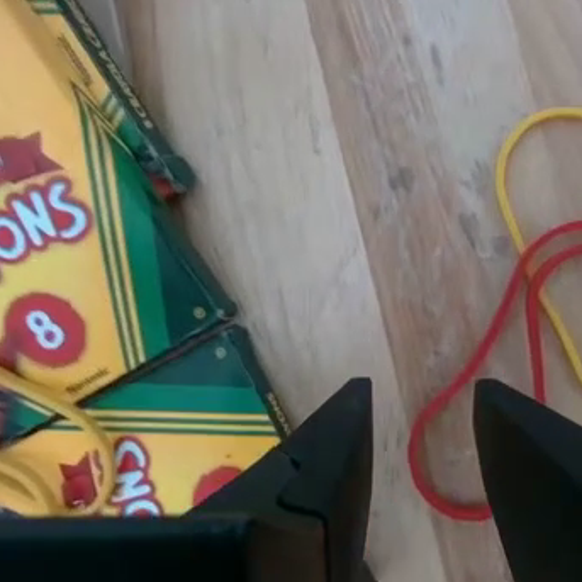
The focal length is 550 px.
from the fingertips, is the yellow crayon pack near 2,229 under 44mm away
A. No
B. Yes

A. No

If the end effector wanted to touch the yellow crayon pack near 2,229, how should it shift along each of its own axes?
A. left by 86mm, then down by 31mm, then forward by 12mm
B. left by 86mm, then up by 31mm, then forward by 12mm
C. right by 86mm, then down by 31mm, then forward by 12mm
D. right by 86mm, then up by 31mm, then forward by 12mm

B. left by 86mm, then up by 31mm, then forward by 12mm

